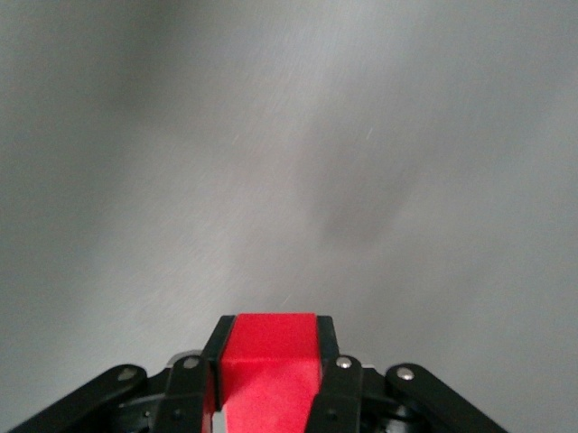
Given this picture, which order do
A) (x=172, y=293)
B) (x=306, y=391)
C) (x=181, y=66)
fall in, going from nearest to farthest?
(x=306, y=391) < (x=181, y=66) < (x=172, y=293)

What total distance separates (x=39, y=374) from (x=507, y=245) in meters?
0.326

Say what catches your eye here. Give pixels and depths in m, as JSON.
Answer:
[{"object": "red cube", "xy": [269, 372], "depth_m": 0.122}]

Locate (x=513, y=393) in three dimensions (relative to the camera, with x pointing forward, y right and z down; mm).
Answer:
(236, 152, 120)

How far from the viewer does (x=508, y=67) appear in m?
0.215

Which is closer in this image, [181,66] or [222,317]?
[222,317]

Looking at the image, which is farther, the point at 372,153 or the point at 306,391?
the point at 372,153

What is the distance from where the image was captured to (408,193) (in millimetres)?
226

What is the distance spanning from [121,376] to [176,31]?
7.48 inches

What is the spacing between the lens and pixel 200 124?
8.51 inches

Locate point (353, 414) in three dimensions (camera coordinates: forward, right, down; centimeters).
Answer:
(8.5, 1.5, 4.8)

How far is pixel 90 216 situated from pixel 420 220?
0.213 m

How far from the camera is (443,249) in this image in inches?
8.88

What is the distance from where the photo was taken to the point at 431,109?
0.716 feet

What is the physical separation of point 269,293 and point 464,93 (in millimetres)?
178

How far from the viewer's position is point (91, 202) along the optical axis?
0.730 ft

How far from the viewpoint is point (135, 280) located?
0.230 metres

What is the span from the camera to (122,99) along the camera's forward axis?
21.3cm
